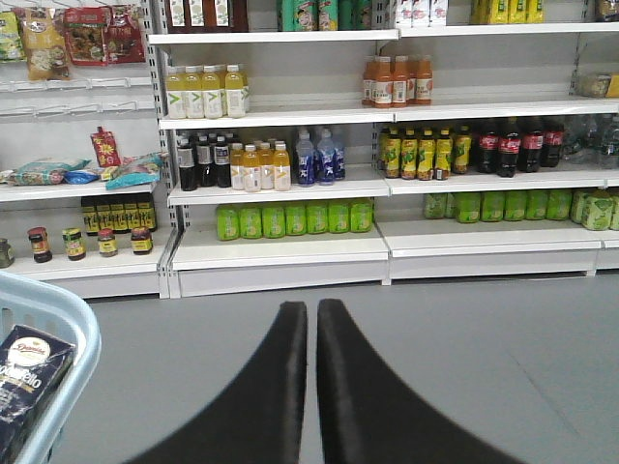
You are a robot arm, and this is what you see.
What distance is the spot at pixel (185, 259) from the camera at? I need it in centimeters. Around 197 centimeters
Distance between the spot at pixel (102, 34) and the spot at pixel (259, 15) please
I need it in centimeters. Around 64 centimeters
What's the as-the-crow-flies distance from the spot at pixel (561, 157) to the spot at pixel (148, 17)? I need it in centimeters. Around 189 centimeters
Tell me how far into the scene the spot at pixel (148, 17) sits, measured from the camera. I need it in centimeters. Around 194 centimeters
